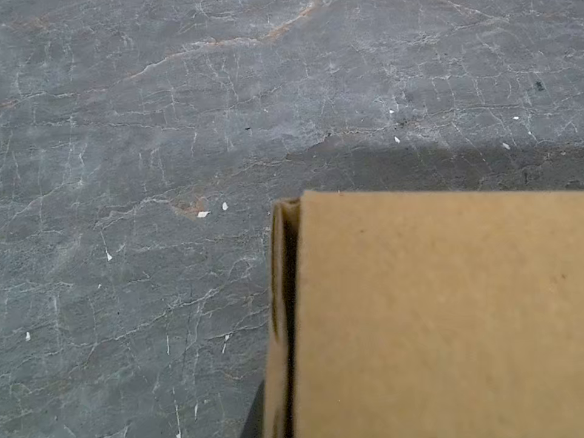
Give the depth of point (45, 107) relative to the camera. In m, please. Digits only.
0.307
Distance of point (162, 207) from the lens in m? Digits only.
0.261
What's the depth of point (323, 155) in this frame in m? Digits only.
0.273
is point (80, 119) behind point (404, 244) depth-wise
Yes.
